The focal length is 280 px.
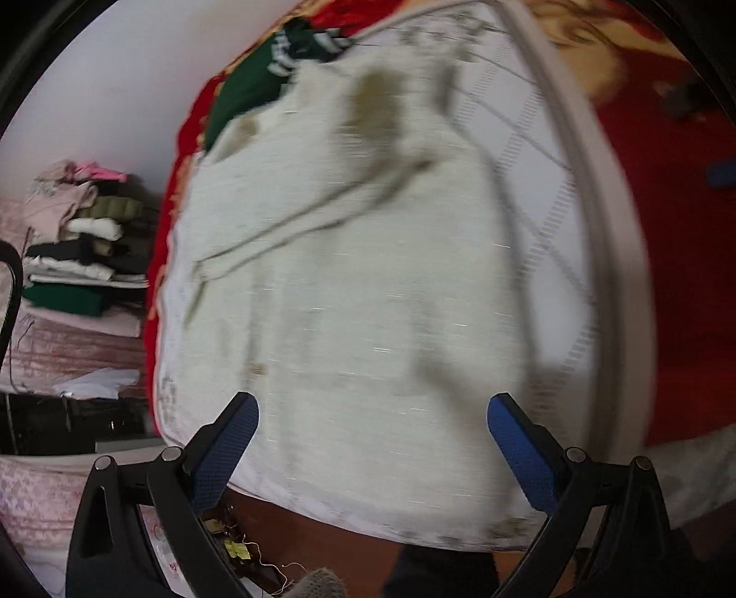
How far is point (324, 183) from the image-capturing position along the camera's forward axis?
0.238 meters

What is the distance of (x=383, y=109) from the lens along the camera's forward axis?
214mm

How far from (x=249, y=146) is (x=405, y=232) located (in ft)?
0.979

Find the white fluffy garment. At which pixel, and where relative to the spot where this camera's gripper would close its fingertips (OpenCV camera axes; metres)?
(350, 285), offset (-0.015, -0.057, 0.107)

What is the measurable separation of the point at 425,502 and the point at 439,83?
1.159ft

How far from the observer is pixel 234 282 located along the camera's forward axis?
1.176 ft

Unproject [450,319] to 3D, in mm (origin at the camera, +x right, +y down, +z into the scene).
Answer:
(55, 5, 186)

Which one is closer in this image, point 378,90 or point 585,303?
point 585,303

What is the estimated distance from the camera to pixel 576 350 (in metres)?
0.137

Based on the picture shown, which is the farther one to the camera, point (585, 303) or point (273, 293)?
point (273, 293)

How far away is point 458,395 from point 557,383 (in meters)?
0.066

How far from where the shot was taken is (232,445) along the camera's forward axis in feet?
0.275

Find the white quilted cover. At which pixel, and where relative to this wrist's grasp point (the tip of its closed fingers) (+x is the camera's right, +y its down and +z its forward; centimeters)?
[543, 239], offset (11.5, -8.3, 2.5)

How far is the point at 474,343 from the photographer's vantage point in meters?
0.174

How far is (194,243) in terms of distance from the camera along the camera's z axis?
39.3cm

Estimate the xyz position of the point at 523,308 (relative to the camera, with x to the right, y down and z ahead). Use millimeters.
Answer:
(98, -2, 160)

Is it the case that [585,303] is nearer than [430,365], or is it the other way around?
[585,303]

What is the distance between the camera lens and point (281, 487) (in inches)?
9.26

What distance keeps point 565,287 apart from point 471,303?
65 mm
